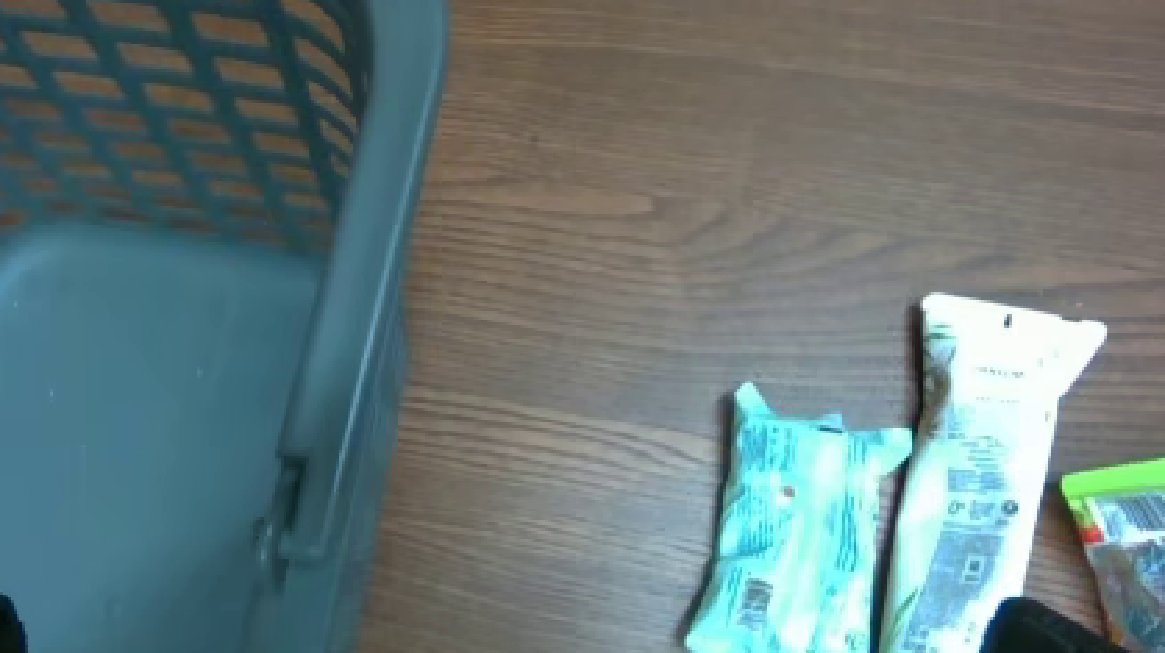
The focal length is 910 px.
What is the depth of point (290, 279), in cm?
45.4
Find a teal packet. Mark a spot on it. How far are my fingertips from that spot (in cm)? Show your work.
Where the fingertips would meet: pixel (481, 647), depth ≈ 9.5 cm
Teal packet: pixel (785, 604), depth ≈ 39.9 cm
Ahead = object depth - fingertip depth = 39.9 - 9.5 = 30.4 cm
Right of the fingertips ≈ 13.2 cm
Down from the fingertips ≈ 8.9 cm
Total distance = √(ahead² + right² + down²) = √(30.4² + 13.2² + 8.9²) = 34.3 cm
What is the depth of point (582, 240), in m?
0.48
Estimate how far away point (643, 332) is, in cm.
46.5
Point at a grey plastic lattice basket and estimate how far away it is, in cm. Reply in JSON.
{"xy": [20, 70], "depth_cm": 32.7}
